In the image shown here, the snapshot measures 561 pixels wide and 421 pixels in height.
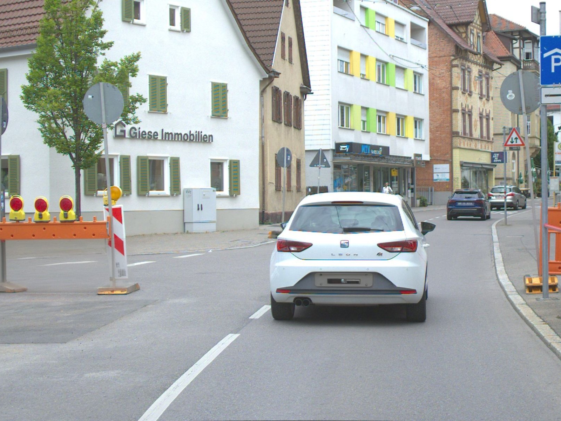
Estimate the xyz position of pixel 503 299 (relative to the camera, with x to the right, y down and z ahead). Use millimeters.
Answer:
(2997, 1189, 16115)

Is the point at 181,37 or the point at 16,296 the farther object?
the point at 181,37

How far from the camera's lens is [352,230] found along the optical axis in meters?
12.5

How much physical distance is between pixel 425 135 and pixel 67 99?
49499 mm

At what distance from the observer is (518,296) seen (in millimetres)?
15766

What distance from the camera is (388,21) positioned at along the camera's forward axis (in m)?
72.1

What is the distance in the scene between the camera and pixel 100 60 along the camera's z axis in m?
31.3

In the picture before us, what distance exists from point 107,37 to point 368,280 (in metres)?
21.2

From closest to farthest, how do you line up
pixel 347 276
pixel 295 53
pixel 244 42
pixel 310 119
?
1. pixel 347 276
2. pixel 244 42
3. pixel 295 53
4. pixel 310 119

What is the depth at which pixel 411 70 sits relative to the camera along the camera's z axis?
250 ft

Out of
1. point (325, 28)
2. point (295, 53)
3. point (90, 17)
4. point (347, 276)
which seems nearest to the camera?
point (347, 276)

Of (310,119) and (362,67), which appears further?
(362,67)

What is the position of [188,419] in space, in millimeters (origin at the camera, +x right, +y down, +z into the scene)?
(-601, 1349, 7837)

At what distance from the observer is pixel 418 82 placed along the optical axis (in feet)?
252

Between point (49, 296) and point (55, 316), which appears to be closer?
point (55, 316)

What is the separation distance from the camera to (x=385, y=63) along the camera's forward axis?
70.6m

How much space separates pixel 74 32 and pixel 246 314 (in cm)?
1832

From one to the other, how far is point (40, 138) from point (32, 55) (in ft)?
7.66

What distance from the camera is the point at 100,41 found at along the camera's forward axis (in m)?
31.6

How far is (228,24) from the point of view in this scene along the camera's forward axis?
129 ft

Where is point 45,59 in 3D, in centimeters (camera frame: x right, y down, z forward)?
(-622, -397, 3177)

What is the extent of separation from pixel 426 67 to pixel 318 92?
84.7 feet

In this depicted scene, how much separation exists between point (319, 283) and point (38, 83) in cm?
2329
